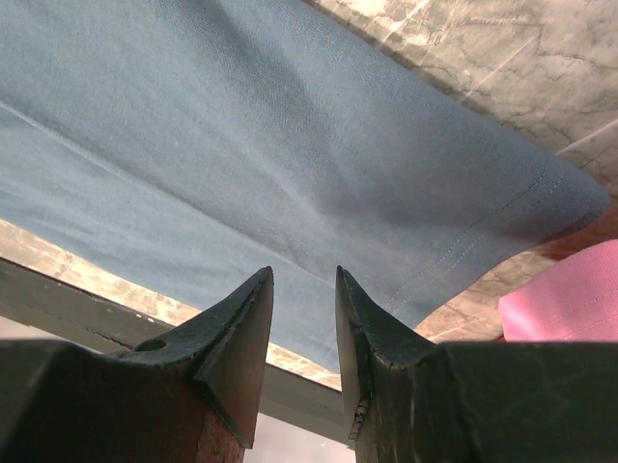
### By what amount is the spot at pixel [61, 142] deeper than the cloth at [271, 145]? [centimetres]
3.3cm

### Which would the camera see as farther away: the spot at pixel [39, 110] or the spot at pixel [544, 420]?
the spot at pixel [39, 110]

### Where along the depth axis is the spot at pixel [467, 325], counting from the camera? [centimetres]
22.5cm

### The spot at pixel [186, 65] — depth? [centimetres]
15.3cm

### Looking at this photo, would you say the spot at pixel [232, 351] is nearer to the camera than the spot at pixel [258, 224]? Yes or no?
yes

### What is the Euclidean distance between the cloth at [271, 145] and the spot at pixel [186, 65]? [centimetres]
4.7cm

